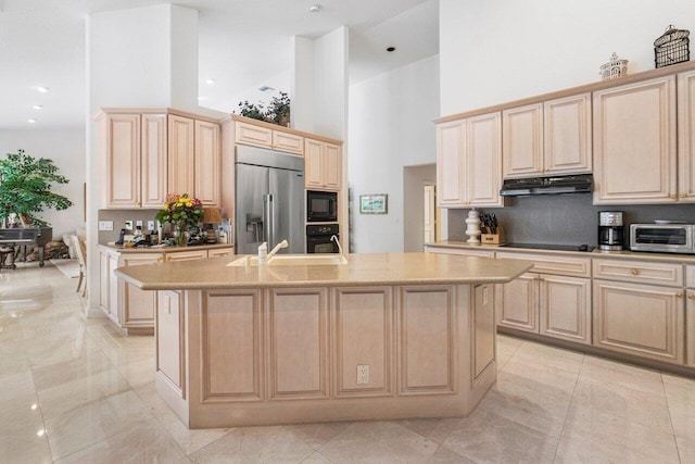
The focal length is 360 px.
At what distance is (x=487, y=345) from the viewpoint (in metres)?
2.45

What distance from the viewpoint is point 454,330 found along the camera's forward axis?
7.06 ft

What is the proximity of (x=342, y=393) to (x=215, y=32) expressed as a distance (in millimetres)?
5271

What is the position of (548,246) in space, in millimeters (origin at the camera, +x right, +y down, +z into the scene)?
(2024, 142, 3662)

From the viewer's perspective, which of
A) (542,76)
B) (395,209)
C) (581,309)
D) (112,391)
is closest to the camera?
(112,391)

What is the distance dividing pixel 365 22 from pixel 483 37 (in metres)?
1.78

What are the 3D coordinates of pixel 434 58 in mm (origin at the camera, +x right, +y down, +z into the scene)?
(1513, -3007, 6309)

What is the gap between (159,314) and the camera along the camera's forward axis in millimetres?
2359

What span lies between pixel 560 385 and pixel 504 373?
0.38 meters

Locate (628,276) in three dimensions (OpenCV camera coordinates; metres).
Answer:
(2.23, 0.35, 2.90)

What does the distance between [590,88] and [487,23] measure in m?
1.56

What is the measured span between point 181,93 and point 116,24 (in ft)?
3.64

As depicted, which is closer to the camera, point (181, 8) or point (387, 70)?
point (181, 8)

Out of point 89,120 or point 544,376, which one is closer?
point 544,376

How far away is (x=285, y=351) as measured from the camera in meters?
2.10

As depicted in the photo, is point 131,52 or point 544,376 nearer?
point 544,376

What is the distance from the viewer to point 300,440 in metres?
1.96

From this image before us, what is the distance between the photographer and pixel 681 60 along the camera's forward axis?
2906mm

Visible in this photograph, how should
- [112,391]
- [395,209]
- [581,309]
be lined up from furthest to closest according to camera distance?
[395,209], [581,309], [112,391]

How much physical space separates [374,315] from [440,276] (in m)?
0.45

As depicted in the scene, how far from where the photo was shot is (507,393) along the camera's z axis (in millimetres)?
2477

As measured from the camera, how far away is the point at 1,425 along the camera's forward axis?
6.96ft

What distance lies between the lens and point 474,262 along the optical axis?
8.14 feet
